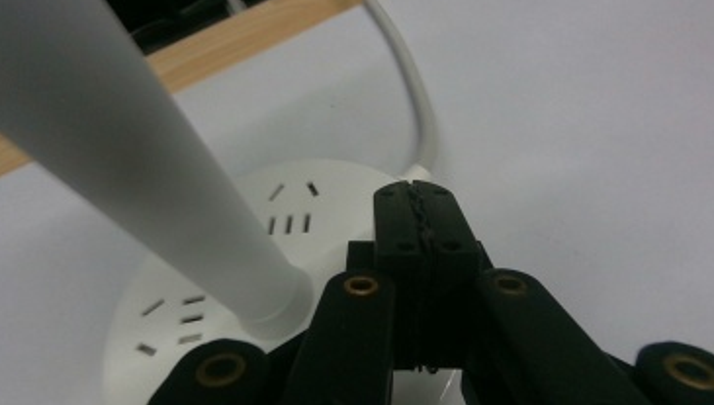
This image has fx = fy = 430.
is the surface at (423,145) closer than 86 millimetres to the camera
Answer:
no
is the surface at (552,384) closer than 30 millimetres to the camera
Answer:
no
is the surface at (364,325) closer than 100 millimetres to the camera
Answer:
yes
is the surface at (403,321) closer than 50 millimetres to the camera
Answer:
no
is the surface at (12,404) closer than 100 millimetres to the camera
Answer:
no
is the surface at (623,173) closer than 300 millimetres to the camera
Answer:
yes
